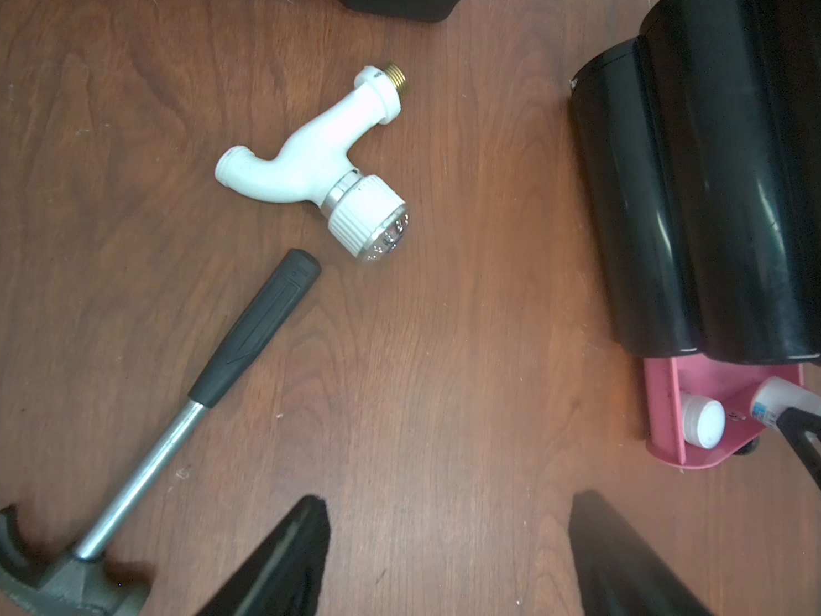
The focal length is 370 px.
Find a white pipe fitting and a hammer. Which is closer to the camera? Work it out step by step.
White pipe fitting: at (312, 171), depth ~ 18.2 cm
Hammer: at (64, 586), depth ~ 14.0 cm
Depths: 14.0 < 18.2
Closer to the camera: hammer
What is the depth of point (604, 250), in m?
0.272
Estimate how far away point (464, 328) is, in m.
0.237
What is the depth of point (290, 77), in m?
0.201
